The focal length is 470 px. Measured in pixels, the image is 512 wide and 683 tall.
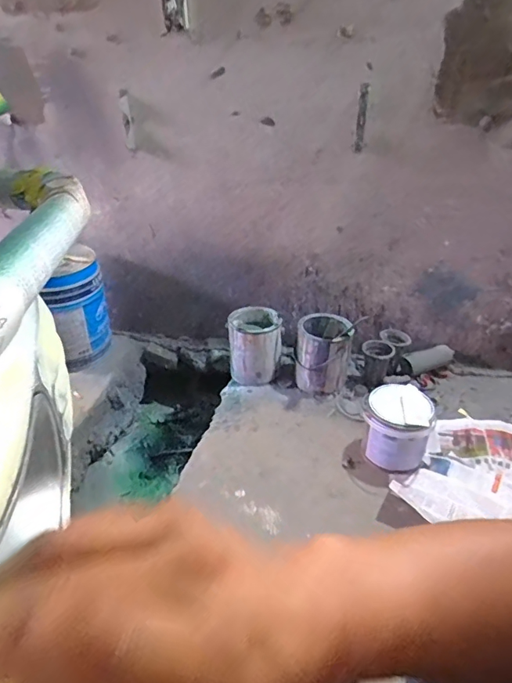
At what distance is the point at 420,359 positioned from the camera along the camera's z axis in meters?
1.497

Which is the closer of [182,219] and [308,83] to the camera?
[308,83]

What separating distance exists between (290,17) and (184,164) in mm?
475

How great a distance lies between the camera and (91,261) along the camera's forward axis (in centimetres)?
149.1

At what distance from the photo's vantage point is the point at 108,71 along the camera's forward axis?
1327 mm

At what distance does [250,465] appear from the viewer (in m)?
1.162

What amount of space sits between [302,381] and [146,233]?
707 millimetres

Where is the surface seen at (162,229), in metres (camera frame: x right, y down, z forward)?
(-0.307, -0.369, 1.559)

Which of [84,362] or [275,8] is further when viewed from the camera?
[84,362]

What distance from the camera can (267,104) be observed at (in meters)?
1.301

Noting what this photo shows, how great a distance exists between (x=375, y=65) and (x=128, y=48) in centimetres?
65.7

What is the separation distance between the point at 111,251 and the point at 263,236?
21.25 inches

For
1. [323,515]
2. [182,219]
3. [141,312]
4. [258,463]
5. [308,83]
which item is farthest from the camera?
[141,312]

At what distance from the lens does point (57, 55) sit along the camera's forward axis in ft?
4.427

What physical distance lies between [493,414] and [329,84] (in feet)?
3.372

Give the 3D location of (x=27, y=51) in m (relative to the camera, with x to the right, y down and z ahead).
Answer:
(-0.653, -0.829, 1.358)

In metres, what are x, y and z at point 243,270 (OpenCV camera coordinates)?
(-0.043, -0.237, 1.592)

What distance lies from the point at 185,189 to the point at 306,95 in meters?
0.445

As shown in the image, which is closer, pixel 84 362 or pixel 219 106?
pixel 219 106

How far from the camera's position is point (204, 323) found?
5.569 feet

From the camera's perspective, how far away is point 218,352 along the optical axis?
166.9 centimetres

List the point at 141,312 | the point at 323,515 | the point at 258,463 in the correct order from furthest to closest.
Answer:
the point at 141,312 > the point at 258,463 > the point at 323,515

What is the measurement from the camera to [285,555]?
0.637 ft
